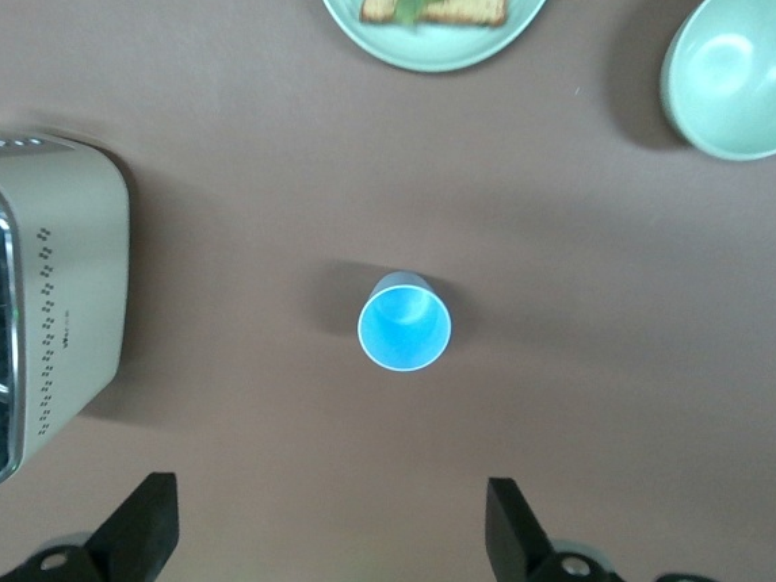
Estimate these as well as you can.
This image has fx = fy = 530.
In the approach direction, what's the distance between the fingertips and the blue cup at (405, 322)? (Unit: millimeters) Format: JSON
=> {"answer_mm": 358}
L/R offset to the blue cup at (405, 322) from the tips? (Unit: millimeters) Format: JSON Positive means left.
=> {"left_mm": -49}
